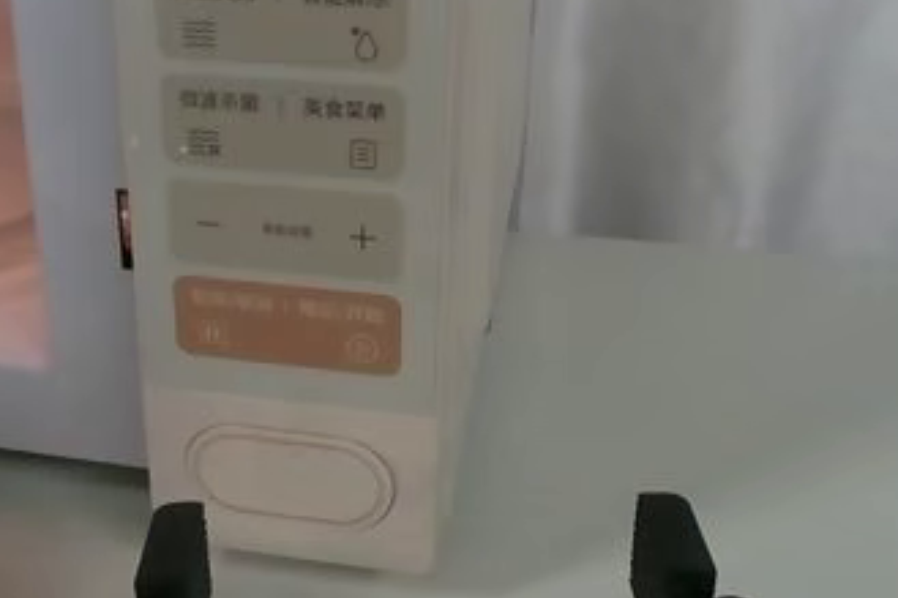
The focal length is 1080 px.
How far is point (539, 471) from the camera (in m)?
0.361
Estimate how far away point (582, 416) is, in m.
0.392
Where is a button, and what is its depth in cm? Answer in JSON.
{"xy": [252, 468], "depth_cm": 29.2}
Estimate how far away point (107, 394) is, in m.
0.296
